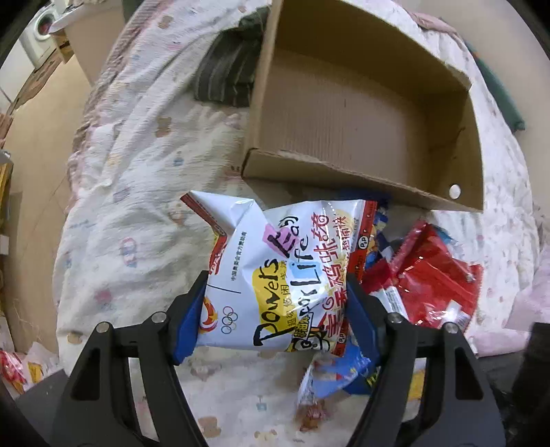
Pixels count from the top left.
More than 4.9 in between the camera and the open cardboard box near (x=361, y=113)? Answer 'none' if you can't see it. yes
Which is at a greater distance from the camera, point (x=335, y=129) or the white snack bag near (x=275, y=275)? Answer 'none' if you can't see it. Point (x=335, y=129) is the farther one.
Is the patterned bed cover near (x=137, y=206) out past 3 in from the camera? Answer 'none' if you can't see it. yes
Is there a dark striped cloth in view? yes
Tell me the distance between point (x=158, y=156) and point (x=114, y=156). roughly 2.4 in
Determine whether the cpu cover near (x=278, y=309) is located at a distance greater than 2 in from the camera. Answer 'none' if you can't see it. none
